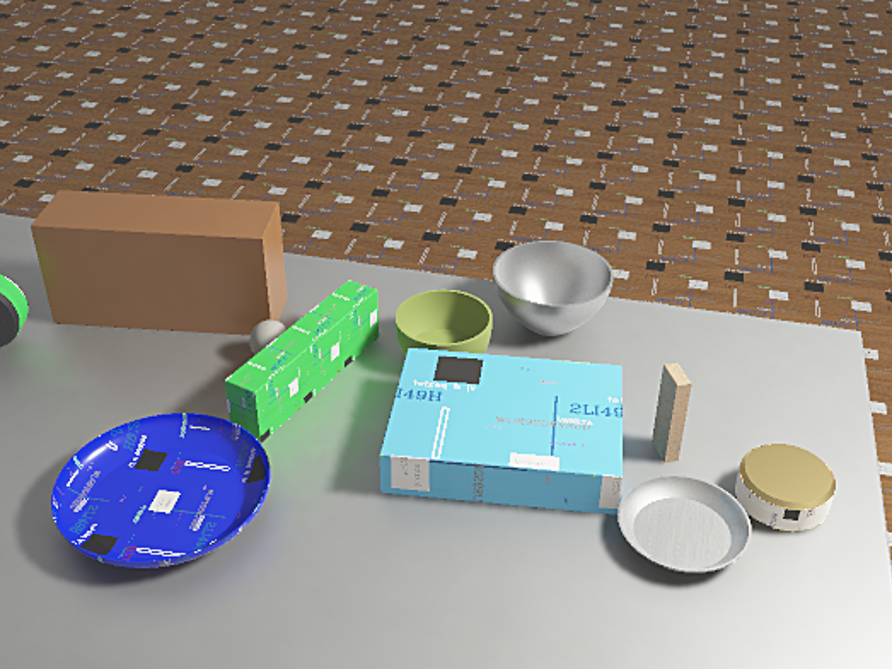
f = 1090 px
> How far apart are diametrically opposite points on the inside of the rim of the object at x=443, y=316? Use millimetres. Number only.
96
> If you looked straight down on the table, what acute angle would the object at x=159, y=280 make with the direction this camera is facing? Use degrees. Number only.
85
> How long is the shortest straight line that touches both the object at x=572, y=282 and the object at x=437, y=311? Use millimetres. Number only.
19
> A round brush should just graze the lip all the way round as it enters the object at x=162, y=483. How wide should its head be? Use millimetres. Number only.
186
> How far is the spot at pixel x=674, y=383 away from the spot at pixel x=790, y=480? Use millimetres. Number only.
133
